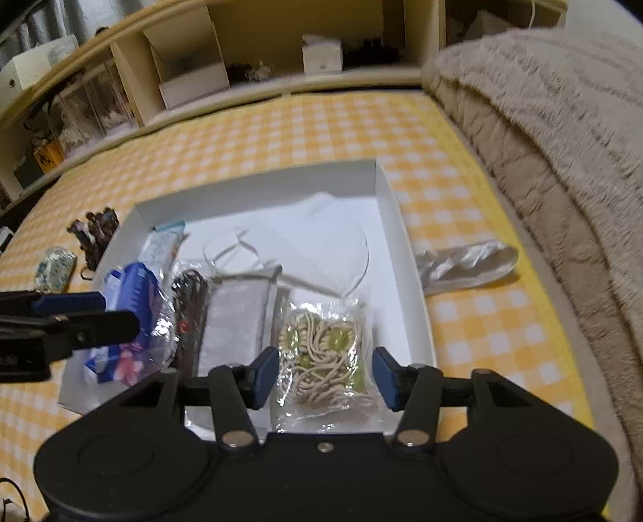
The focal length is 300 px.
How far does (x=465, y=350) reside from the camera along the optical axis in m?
0.222

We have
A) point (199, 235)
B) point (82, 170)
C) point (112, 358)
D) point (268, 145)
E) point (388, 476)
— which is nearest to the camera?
point (388, 476)

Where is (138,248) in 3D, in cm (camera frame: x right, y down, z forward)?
(-24.9, -3.9, 33.2)

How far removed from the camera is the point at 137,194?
41.9 centimetres

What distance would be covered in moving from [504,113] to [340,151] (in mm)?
236

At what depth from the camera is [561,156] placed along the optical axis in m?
0.223

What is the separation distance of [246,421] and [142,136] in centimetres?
76.4

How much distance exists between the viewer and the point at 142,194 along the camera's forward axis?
41.6cm

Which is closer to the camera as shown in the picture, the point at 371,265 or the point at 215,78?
the point at 371,265

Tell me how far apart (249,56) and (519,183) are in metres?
0.755

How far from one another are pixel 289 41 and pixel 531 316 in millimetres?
841

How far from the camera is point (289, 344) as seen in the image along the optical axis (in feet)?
0.692

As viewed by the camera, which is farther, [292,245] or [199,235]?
[199,235]

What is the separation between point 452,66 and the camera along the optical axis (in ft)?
1.183

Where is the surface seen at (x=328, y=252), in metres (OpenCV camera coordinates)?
(0.000, -0.026, 0.294)

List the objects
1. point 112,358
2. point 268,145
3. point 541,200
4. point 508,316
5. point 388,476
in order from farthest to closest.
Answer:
point 268,145 > point 541,200 > point 508,316 > point 112,358 > point 388,476

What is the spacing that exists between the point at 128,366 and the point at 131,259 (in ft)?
0.579

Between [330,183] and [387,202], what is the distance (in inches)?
3.10

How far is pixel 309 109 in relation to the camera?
1.617 feet

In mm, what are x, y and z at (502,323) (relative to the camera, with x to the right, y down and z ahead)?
(154, 39, 231)

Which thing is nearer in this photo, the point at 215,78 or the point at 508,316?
the point at 508,316

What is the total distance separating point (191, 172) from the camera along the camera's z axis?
42.5cm

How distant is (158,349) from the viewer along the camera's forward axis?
0.716 ft
